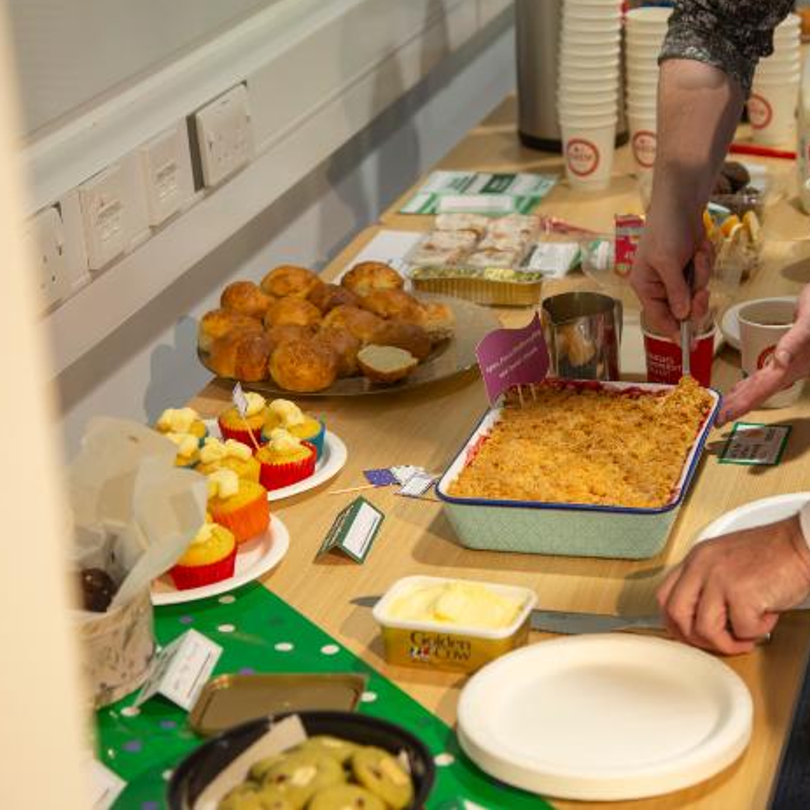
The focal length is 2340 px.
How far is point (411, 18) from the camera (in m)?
3.492
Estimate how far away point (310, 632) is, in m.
2.042
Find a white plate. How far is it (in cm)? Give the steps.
Location: (606, 718)
Edge pixels: (459, 718), (749, 714)
Apparent size = sqrt((749 - 459)**2 + (718 - 714)**2) = 290 px
Physical size ~ 23.4 cm
Distance = focal length * physical size / apparent size = 2340 * 23.4 / 290 = 188.8 cm
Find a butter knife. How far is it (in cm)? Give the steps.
Location: (590, 621)
Edge pixels: (532, 621), (663, 625)
Apparent size = sqrt((663 - 532)**2 + (625 - 621)**2) = 131 px
Physical size ~ 11.3 cm
Distance = focal length * physical size / apparent size = 2340 * 11.3 / 131 = 201.8 cm
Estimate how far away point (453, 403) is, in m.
2.489
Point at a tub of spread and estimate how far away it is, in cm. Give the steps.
Location: (452, 621)
Edge pixels: (378, 623), (527, 618)
Apparent size = sqrt((527 - 378)**2 + (623 - 618)**2) = 149 px
Physical size ~ 12.5 cm
Distance = focal length * physical size / apparent size = 2340 * 12.5 / 149 = 196.3 cm
